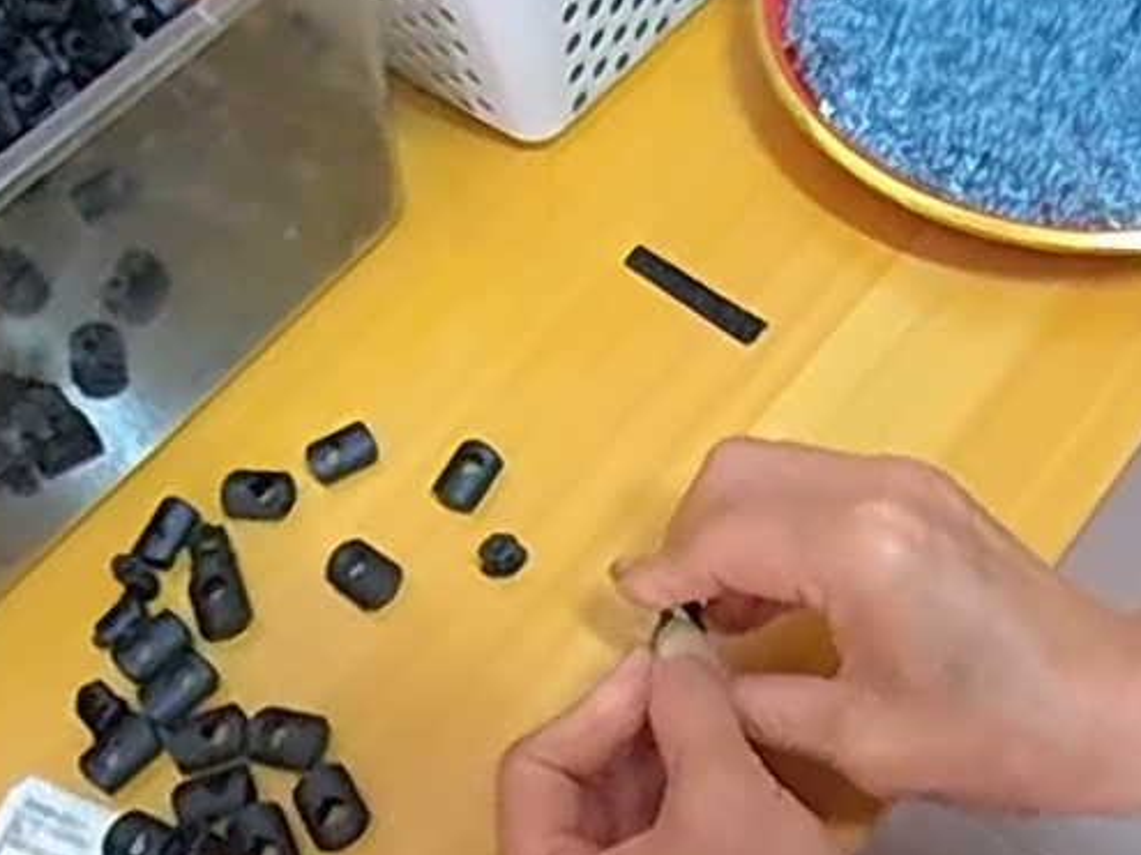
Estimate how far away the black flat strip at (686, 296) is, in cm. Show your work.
Edge pixels: (628, 253), (760, 337)
True size ~ 5.1 cm
Size in pixels = sqrt((760 - 628)**2 + (337 - 253)**2) = 156 px
Focal length ~ 1440 px
Distance from the camera = focal length * true size / size in pixels = 1440 * 5.1 / 156 = 47.1 cm
